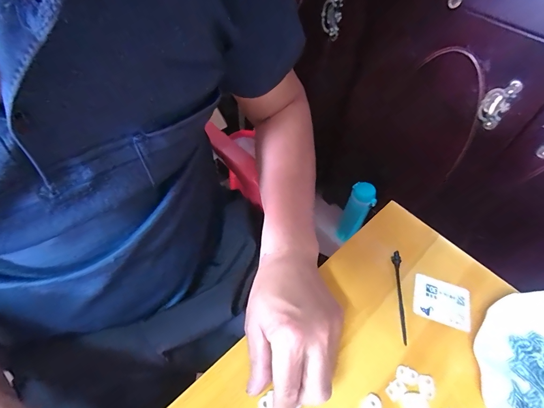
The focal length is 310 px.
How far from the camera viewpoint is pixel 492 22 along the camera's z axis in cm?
47.4

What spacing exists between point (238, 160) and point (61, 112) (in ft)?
0.92

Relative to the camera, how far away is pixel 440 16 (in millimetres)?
504

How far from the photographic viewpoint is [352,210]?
83.7cm

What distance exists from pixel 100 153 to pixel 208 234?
0.629ft

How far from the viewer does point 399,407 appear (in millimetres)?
280

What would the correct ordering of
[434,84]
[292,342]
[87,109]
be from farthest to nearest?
[434,84]
[292,342]
[87,109]

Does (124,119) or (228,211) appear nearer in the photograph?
(124,119)

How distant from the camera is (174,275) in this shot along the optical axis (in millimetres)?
354

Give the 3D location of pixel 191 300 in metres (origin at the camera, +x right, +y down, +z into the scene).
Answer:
(-0.100, 0.120, 0.379)

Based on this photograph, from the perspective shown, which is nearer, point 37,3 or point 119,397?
point 37,3

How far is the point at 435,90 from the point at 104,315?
680mm

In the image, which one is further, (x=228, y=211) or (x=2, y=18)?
(x=228, y=211)

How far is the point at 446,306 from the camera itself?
1.117ft

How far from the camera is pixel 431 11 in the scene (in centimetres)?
51.0

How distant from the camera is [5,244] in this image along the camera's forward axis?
23.1 centimetres

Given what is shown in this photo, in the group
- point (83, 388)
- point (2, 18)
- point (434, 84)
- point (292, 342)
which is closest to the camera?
point (2, 18)

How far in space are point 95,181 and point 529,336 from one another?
1.431ft

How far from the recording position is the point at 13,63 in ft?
0.48

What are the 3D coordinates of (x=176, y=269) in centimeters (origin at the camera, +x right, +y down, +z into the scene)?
(-11.1, 7.6, 35.5)

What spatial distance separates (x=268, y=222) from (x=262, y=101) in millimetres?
138

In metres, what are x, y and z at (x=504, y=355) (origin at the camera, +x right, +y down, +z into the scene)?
(0.230, 0.150, 0.302)

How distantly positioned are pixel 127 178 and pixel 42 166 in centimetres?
6.2
